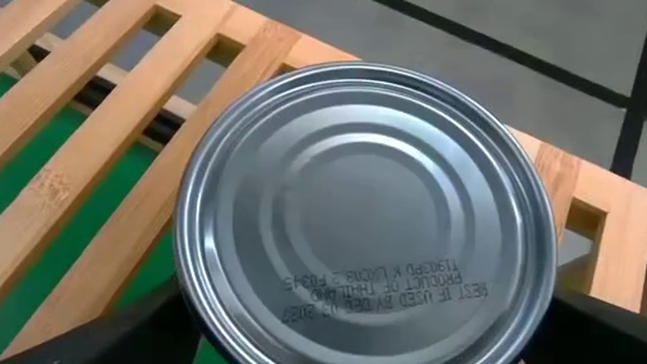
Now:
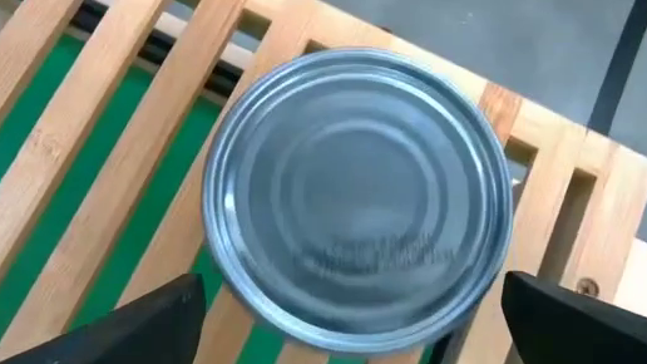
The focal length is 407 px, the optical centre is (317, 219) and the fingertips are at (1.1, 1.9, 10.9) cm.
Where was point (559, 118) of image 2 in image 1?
[624, 181]
